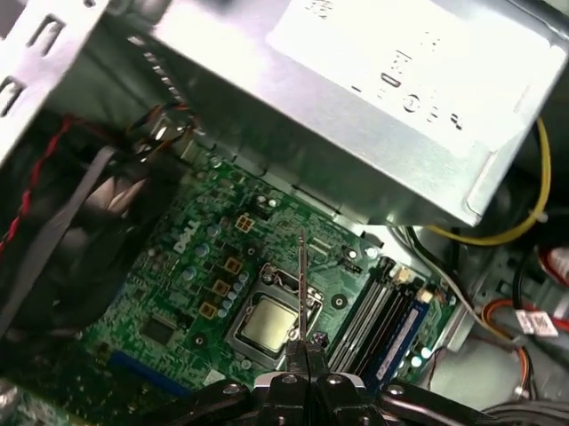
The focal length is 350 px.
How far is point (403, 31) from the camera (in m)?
0.122
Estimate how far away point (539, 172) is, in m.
0.257
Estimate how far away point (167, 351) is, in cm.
25.6
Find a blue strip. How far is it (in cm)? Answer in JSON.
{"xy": [119, 358], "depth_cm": 24.7}
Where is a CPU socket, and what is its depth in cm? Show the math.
Location: (265, 324)
Edges: (250, 358), (293, 277)
Size in the image = sqrt((293 - 250)^2 + (358 - 277)^2) = 92 px
True size: about 6.7 cm
Depth = focal length * true size / size in the image = 350 * 6.7 / 92 = 25.5 cm
